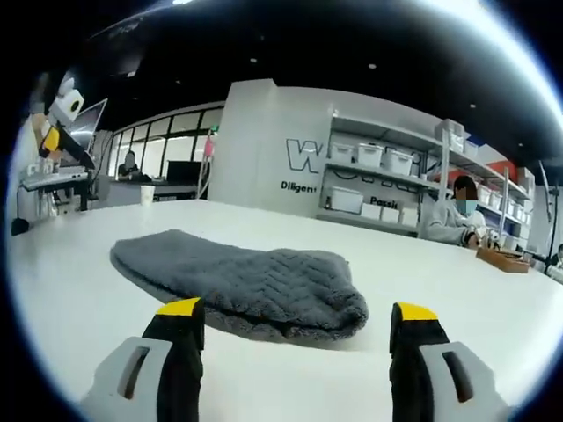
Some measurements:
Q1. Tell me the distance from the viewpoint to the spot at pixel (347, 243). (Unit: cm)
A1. 56.9 cm.

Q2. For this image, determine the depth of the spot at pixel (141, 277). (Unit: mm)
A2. 172 mm.

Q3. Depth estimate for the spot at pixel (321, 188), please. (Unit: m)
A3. 1.960 m.

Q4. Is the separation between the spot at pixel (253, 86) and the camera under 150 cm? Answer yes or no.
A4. No.

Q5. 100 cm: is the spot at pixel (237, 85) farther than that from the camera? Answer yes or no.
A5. Yes.

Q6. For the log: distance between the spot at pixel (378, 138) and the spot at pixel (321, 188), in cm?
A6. 123.4 cm.

